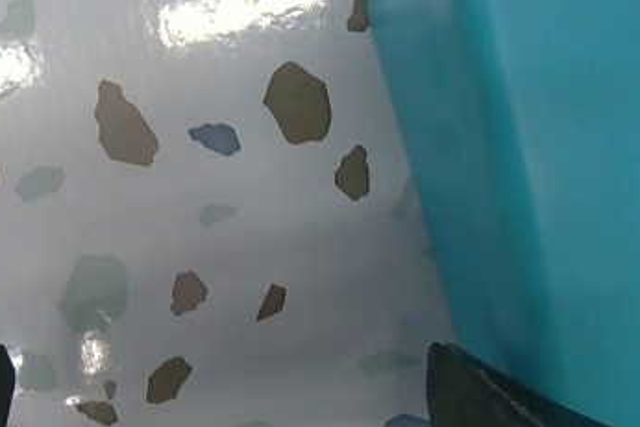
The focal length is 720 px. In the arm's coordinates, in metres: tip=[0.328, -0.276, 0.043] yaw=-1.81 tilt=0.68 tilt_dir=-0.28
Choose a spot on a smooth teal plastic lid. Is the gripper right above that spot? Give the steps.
Smooth teal plastic lid: pixel (603, 10)
Where the gripper would land: (216, 323)
Offset right in the image ≈ 0.053 m
Offset up in the image ≈ 0.064 m
Image right, in the arm's axes = (cos(yaw), sin(yaw)) = (cos(-1.81), sin(-1.81)) = (-0.237, -0.972)
Image up, in the arm's axes = (-sin(yaw), cos(yaw)) = (0.972, -0.237)
Move = offset right × image right + offset up × image up = 0.053 × (-0.237, -0.972) + 0.064 × (0.972, -0.237) = (0.050, -0.067) m
Goal = tip + move = (0.328, -0.276) + (0.050, -0.067) = (0.378, -0.343) m
Length of the move = √(0.050² + (-0.067)²) = 0.084 m
Lined up (within 0.02 m)? 0.084 ≥ 0.02, so no
